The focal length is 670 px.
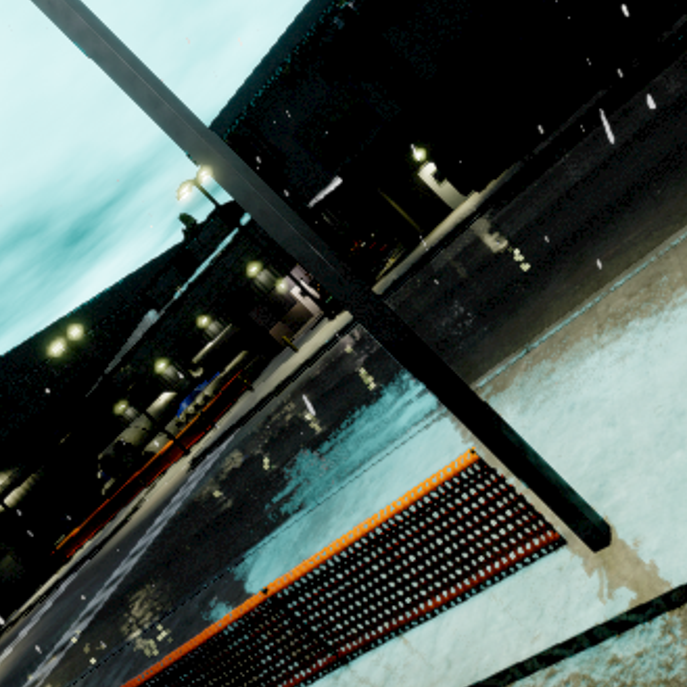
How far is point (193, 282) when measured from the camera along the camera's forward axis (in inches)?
1889

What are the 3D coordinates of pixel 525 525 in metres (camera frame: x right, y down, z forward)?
(1.55, 1.50, 5.71)

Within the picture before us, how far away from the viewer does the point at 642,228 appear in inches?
400

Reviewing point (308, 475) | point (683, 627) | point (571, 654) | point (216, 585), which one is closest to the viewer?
point (683, 627)

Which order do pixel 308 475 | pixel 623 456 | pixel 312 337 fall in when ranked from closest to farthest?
pixel 623 456 → pixel 308 475 → pixel 312 337

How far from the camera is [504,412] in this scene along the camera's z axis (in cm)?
860

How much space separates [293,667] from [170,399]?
4464 centimetres

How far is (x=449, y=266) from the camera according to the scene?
21487 millimetres

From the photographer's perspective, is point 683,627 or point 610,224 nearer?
point 683,627

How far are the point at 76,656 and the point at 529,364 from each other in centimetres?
1811

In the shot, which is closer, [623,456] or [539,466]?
[539,466]

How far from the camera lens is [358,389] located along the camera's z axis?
60.2 ft

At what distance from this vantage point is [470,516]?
19.2 ft

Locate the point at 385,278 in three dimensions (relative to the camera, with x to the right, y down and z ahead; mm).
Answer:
(2024, -3110, 30801)

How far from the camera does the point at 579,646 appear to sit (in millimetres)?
4849

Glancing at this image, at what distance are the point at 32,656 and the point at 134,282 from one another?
47946 mm

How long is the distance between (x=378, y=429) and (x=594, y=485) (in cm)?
809

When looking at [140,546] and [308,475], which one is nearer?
[308,475]

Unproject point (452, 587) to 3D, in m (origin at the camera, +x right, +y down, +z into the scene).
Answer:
(1.07, 2.28, 6.62)

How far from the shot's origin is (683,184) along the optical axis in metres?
10.1

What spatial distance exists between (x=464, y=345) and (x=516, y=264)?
2819 mm

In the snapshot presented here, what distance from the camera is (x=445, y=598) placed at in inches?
249

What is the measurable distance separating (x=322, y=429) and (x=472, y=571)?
12119 mm
